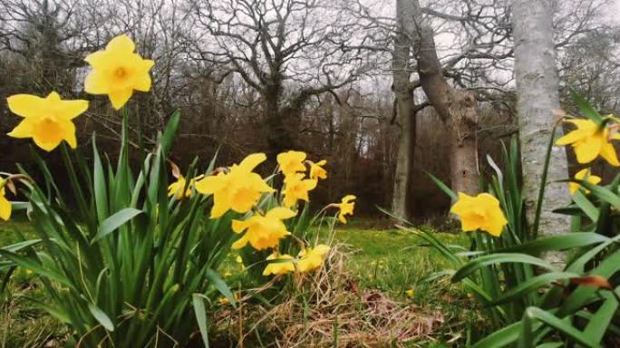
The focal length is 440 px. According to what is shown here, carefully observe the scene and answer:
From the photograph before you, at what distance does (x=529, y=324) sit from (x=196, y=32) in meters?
12.1

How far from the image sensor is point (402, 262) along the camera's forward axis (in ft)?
8.96

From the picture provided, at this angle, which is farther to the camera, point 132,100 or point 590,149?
point 132,100

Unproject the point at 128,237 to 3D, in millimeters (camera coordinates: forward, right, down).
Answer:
(1135, -469, 165)

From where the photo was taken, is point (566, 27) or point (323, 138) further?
point (323, 138)

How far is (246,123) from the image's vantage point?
13.1m

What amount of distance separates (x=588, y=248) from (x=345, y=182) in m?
13.9

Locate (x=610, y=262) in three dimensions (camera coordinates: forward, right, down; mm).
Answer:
(913, 623, 183)

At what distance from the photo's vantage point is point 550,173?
8.58 ft

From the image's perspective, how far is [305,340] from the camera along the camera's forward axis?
1.25 m

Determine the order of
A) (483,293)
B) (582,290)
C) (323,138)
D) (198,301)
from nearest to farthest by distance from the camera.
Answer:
1. (582,290)
2. (198,301)
3. (483,293)
4. (323,138)

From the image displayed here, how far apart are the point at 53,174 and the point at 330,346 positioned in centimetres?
1186

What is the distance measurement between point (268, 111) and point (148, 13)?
4774 mm

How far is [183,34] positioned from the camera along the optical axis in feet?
33.8

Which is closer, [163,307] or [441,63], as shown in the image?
[163,307]

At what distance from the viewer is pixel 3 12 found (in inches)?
422

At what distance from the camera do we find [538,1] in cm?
287

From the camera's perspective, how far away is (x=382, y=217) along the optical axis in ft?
48.8

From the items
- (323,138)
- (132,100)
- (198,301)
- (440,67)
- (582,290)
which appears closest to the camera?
(582,290)

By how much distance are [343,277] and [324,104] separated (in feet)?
41.9

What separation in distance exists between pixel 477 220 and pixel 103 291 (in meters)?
0.93

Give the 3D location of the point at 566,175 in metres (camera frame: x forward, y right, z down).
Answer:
(2.68, 1.57, 0.01)

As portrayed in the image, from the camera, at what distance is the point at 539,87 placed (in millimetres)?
2691
